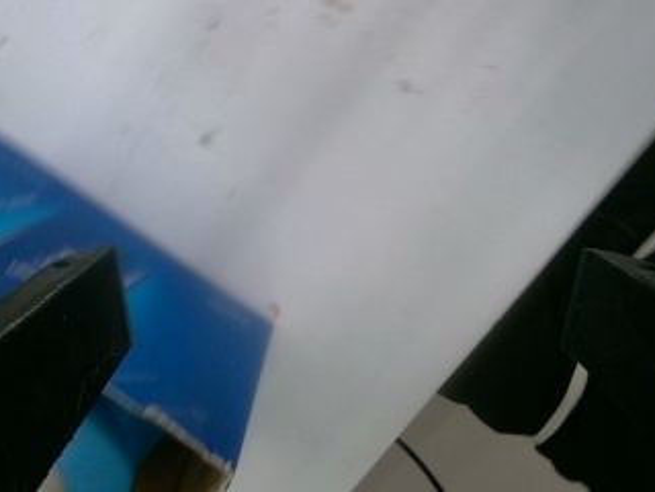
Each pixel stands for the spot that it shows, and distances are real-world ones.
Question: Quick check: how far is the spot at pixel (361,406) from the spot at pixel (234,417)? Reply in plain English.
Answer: Best guess: 0.173 m.

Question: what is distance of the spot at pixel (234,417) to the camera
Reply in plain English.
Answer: 0.212 m.

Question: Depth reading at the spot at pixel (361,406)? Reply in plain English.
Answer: The spot at pixel (361,406) sits about 0.362 m away.

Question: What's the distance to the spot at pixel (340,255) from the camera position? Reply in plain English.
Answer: I'd estimate 0.334 m.

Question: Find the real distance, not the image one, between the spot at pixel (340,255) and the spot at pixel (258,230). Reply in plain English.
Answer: It comes to 0.064 m.

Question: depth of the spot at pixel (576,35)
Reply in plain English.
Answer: The camera is 0.306 m from the spot at pixel (576,35).

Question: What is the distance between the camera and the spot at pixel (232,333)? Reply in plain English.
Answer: About 0.286 m from the camera.

